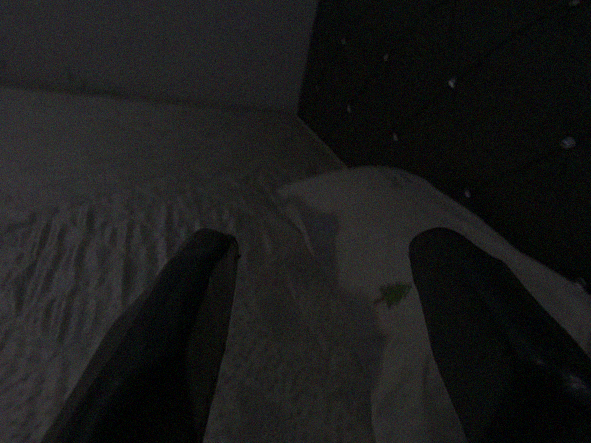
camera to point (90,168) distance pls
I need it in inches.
34.6
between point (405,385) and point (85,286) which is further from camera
point (85,286)
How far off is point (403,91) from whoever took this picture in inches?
36.8
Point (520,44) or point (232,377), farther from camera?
point (520,44)
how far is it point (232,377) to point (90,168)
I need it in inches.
25.1
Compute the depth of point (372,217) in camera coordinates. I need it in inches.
25.8
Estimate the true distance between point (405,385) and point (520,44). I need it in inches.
24.0
